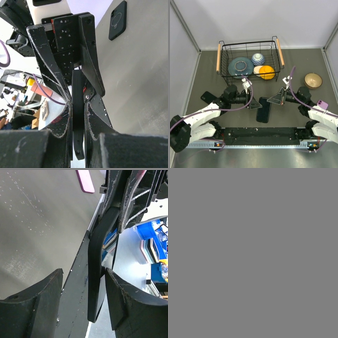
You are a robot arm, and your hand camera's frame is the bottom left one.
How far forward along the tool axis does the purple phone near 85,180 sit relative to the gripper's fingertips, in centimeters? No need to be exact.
Looks like 41 centimeters.
